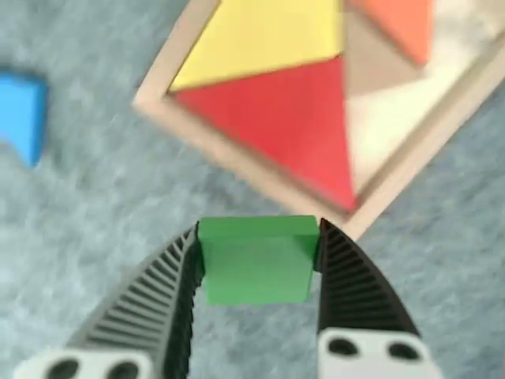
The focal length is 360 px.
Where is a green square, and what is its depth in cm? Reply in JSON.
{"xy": [256, 264], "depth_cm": 12.3}
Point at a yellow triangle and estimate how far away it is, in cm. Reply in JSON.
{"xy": [260, 40], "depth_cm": 14.1}
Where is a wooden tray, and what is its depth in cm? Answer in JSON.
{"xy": [230, 158], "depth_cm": 15.9}
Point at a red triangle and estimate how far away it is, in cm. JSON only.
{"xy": [292, 118], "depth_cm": 15.3}
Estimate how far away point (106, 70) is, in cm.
15.4
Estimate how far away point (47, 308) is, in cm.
19.7
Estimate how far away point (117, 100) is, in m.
0.158
